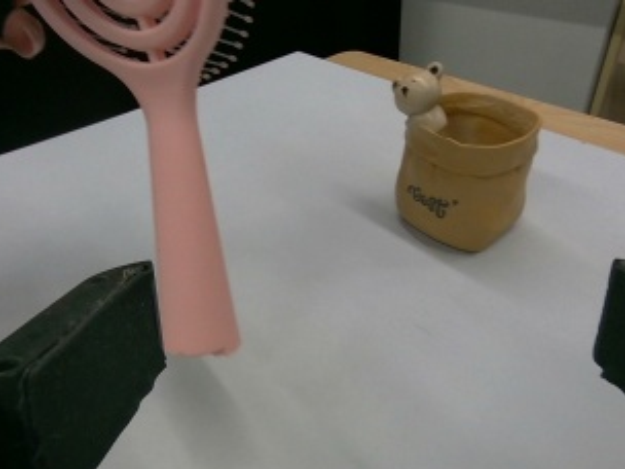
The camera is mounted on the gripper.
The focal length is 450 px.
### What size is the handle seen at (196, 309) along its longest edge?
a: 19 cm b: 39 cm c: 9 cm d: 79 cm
c

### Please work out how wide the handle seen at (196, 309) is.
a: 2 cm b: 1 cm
a

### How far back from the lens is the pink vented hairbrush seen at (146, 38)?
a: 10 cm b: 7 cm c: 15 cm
c

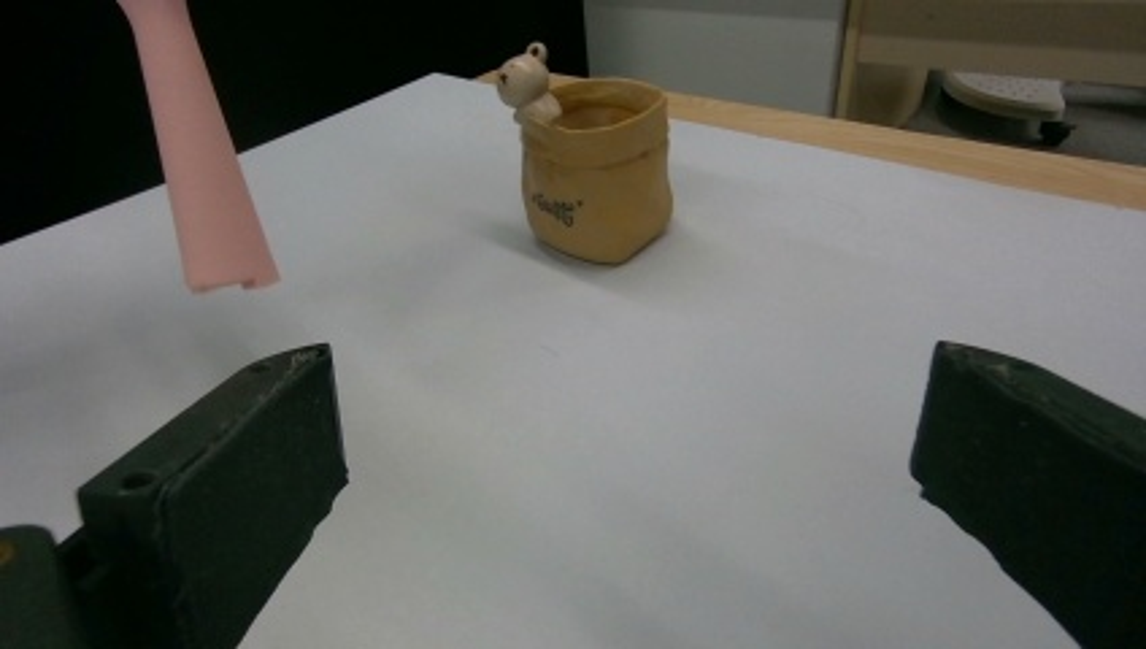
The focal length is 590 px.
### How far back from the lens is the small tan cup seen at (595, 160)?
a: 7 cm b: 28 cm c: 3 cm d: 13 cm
b

